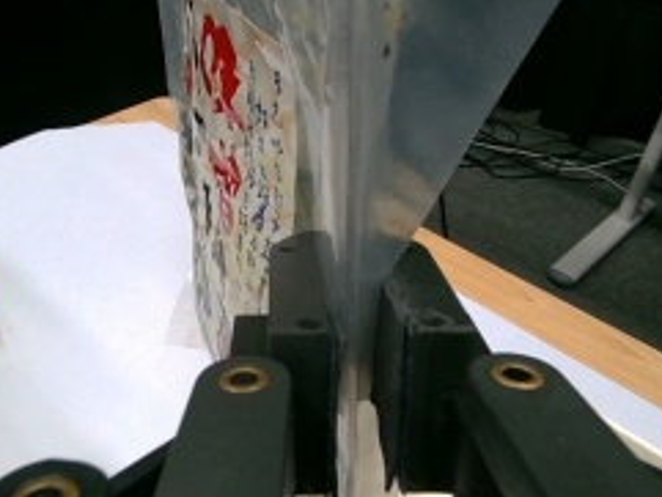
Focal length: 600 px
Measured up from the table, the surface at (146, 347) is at 0 cm.
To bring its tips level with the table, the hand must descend 27 cm.
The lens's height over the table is 35 cm.
